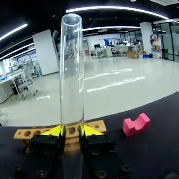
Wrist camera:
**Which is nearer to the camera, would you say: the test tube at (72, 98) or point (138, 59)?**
test tube at (72, 98)

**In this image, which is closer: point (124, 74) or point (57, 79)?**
point (124, 74)

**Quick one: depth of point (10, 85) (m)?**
3.01

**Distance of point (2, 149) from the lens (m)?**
0.20

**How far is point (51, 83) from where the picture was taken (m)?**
3.52

